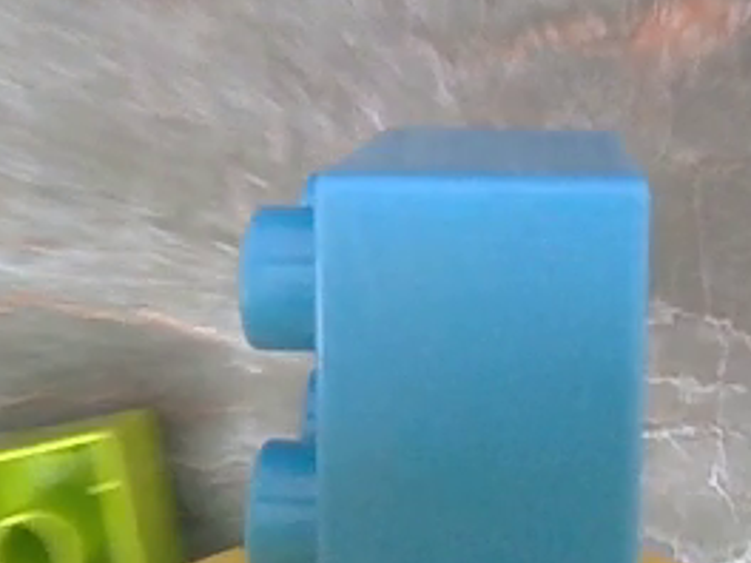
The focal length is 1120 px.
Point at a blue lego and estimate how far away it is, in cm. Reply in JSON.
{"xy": [459, 271], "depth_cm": 6.4}
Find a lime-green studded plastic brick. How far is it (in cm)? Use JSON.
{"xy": [24, 533], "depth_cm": 15.5}
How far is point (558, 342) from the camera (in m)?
0.06
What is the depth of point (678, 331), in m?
0.17
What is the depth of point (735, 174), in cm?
17.4
